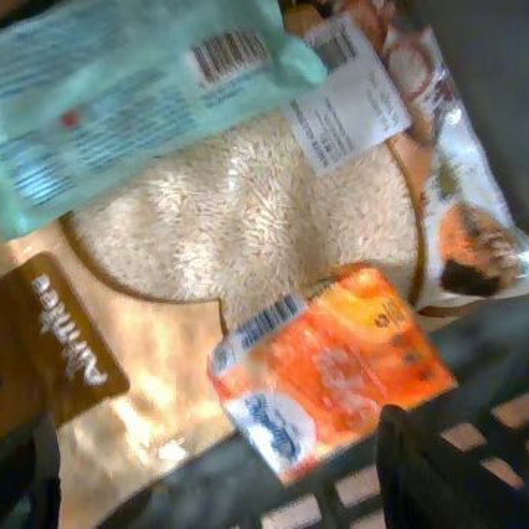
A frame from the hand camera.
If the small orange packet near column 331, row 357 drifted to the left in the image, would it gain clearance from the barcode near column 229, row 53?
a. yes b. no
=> b
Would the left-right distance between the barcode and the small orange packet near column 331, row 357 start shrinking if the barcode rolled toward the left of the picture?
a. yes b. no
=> b
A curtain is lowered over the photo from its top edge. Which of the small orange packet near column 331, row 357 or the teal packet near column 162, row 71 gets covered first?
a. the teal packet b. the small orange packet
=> a
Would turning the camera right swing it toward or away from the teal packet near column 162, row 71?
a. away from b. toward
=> a
